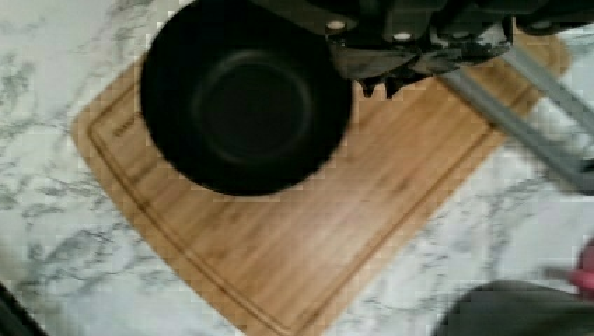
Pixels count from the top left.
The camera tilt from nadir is 7 degrees.
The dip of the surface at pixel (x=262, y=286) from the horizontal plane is 2 degrees.
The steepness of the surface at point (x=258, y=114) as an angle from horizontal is 0 degrees.
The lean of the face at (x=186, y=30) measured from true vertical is 18 degrees.
